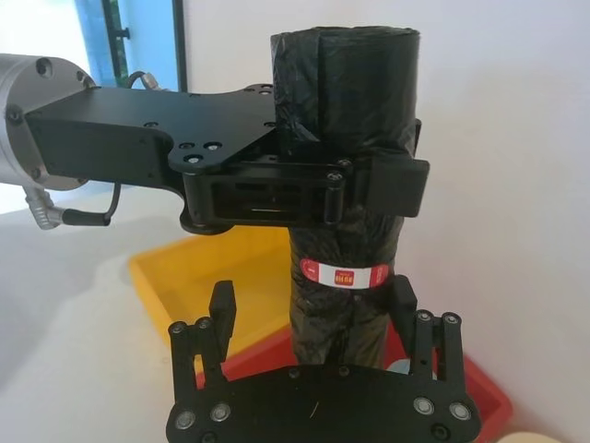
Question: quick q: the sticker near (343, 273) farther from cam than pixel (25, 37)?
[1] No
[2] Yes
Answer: 1

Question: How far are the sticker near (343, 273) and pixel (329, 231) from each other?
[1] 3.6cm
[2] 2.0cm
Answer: 2

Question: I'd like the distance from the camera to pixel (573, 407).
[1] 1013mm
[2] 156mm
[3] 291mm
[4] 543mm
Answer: 3

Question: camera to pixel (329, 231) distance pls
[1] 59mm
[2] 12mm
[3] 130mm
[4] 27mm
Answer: 3

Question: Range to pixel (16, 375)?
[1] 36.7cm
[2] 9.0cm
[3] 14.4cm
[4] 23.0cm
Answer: 1

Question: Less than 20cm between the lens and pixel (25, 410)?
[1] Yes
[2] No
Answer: 2

